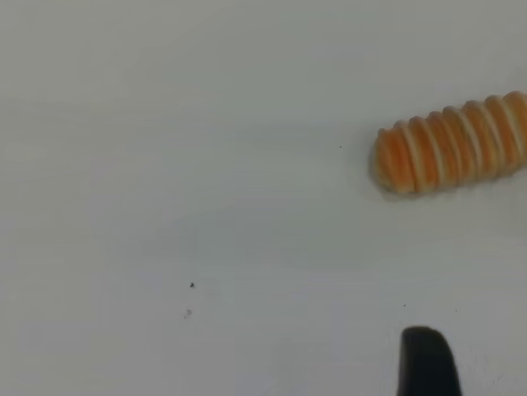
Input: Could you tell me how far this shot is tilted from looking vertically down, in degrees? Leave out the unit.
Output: 29
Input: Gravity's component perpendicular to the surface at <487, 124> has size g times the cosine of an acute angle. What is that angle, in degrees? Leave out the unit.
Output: 2
